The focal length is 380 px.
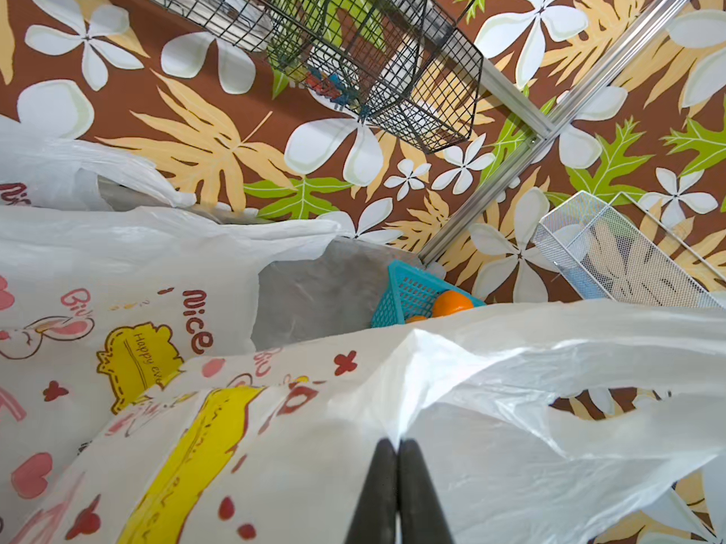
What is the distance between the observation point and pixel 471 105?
2.092ft

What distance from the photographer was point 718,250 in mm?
528

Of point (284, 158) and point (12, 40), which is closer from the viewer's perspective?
point (12, 40)

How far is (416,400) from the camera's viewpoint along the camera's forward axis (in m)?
0.124

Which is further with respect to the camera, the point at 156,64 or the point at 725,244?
the point at 725,244

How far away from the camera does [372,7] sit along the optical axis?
0.449 meters

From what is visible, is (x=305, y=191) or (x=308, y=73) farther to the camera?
(x=305, y=191)

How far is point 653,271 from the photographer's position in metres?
0.591

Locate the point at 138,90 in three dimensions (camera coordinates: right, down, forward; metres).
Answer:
(-0.263, -0.203, 0.465)

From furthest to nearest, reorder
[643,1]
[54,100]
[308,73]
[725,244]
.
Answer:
[643,1] → [725,244] → [54,100] → [308,73]

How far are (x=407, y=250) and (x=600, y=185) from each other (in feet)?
1.433

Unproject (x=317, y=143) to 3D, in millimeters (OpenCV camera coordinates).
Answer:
(-70, -193, 605)

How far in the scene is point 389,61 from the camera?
52.8cm

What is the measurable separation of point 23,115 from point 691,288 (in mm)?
911

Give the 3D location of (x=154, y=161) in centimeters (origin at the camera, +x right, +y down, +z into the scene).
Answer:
(-28.2, -14.3, 54.0)

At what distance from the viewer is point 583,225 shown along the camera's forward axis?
0.674m

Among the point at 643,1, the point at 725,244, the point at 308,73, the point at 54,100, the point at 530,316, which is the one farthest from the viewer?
the point at 643,1

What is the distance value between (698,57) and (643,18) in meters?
0.117

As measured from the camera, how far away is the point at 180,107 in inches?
19.50

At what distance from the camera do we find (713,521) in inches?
20.15

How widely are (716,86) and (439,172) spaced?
471mm

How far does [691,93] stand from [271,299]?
2.454 feet

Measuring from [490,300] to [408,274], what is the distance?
0.289 meters
